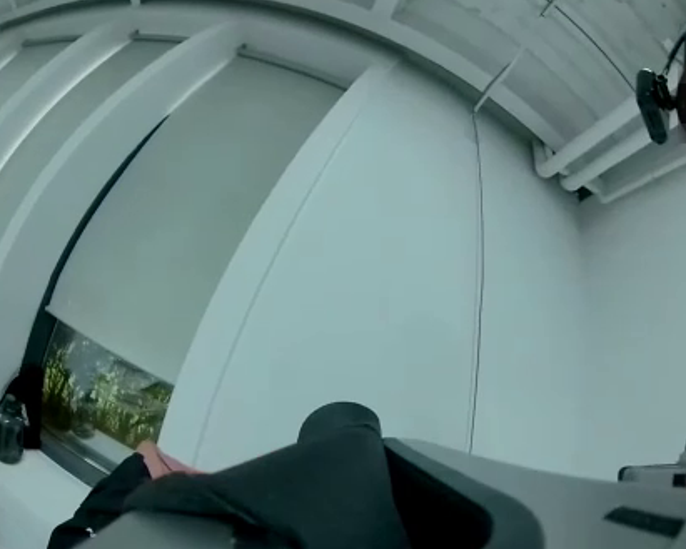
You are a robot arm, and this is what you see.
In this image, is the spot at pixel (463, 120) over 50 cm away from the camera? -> yep
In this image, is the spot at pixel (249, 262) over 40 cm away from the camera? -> yep
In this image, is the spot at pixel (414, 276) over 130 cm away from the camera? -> nope
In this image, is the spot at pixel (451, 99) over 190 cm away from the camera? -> nope
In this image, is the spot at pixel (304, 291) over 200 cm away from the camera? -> nope
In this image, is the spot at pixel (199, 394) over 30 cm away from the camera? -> yep
